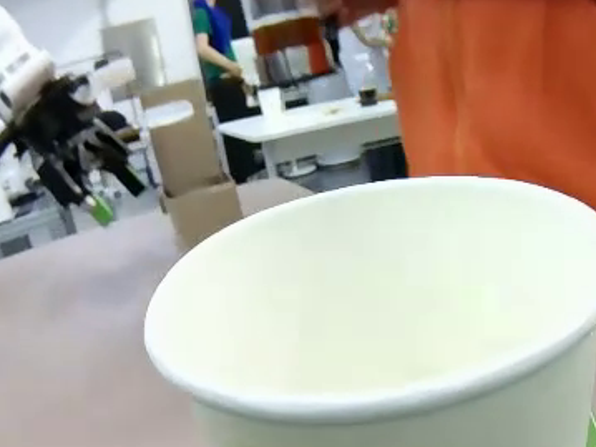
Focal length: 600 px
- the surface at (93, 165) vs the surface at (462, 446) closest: The surface at (462, 446).
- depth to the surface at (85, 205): 65 centimetres.
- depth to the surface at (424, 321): 14 centimetres.
